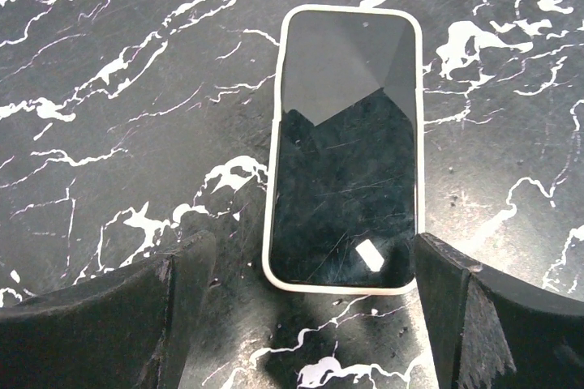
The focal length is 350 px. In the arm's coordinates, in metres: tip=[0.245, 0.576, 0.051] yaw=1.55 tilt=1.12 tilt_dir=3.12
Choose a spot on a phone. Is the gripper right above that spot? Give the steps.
Phone: pixel (345, 203)
Spot straight below the gripper: (313, 247)
Offset right in the image ~ 0.016 m
Offset up in the image ~ 0.022 m
Image right, in the arm's axes = (cos(yaw), sin(yaw)) = (cos(1.55), sin(1.55)) = (0.021, 1.000)
Image up, in the arm's axes = (-sin(yaw), cos(yaw)) = (-1.000, 0.021)
Move = offset right * image right + offset up * image up = 0.016 * (0.021, 1.000) + 0.022 * (-1.000, 0.021) = (-0.022, 0.016) m
New position = tip + move = (0.245, 0.576) + (-0.022, 0.016) = (0.223, 0.592) m
Length of the move = sqrt((-0.022)**2 + 0.016**2) = 0.027 m
Lined up (within 0.02 m)? 0.027 >= 0.02, so no
